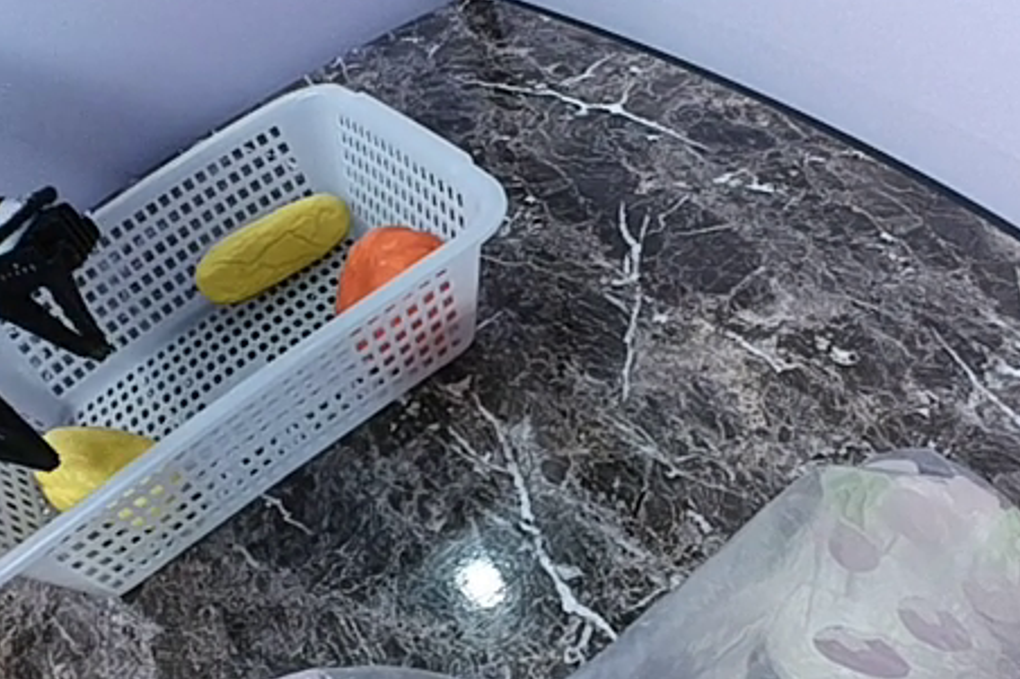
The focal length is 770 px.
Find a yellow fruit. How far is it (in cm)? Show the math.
Position in the image: (274, 247)
Edges: (258, 219), (287, 276)
Size in pixels = sqrt((287 - 258)^2 + (276 - 219)^2) = 64 px
Real size ≈ 4.5 cm
Distance from the camera = focal length * real size / size in pixels = 770 * 4.5 / 64 = 54.1 cm
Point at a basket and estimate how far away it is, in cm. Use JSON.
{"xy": [247, 431], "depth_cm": 36.7}
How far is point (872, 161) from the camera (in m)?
0.496
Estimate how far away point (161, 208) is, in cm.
50.5
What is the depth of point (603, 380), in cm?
43.1
